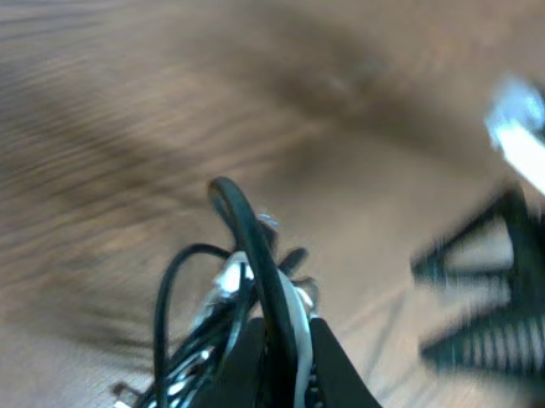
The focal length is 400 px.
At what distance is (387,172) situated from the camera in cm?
43.7

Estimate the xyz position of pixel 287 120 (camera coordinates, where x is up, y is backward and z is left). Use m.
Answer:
(0.086, -0.410, -0.016)

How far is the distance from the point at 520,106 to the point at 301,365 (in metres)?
0.138

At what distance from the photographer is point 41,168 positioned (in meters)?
0.318

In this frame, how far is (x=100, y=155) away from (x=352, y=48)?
1.008 feet

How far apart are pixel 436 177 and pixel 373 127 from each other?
0.315 feet

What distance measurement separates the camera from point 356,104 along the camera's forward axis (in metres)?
0.449

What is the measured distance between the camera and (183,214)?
347 mm

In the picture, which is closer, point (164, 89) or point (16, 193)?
point (16, 193)

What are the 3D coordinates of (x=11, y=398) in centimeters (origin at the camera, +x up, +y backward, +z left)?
(-13.0, -27.4, 17.4)

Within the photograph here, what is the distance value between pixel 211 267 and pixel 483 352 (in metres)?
0.225

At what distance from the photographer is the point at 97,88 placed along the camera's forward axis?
0.351 meters

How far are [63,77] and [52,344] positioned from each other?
0.704 feet

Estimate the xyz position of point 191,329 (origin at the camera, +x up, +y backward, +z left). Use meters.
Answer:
(-0.100, -0.324, 0.064)

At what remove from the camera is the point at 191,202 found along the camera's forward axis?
0.352 metres

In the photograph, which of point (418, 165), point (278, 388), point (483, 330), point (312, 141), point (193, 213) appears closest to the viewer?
point (278, 388)

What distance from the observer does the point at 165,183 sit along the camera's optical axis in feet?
1.145

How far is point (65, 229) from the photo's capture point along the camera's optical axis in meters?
0.312

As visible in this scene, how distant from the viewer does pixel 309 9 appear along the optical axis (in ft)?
1.519

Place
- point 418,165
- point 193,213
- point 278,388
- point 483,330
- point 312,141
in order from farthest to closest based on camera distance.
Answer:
point 418,165, point 312,141, point 193,213, point 483,330, point 278,388

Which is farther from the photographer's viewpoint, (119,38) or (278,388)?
(119,38)

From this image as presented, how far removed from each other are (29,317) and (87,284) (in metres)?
0.042
